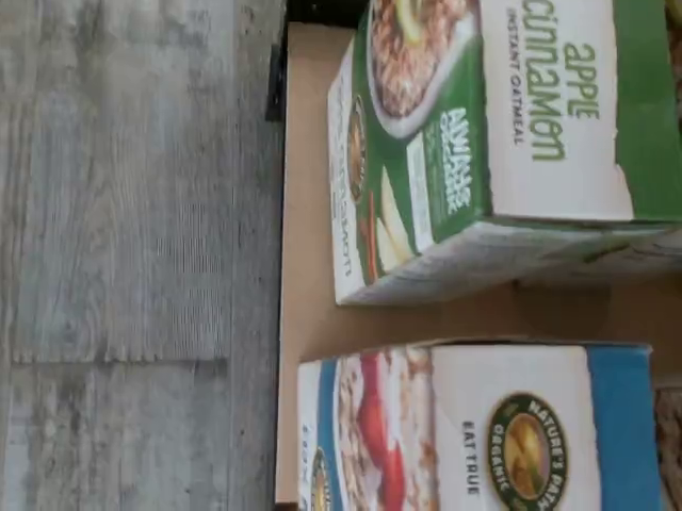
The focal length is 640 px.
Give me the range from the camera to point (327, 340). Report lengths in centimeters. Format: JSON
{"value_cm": 35.7}
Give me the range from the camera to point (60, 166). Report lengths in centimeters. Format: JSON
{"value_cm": 43.1}
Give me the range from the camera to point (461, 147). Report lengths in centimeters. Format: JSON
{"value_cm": 17.7}
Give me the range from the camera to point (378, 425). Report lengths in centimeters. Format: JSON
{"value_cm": 19.2}
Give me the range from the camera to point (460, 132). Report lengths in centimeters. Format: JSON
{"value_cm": 17.8}
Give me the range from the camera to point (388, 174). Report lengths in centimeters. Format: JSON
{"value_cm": 24.4}
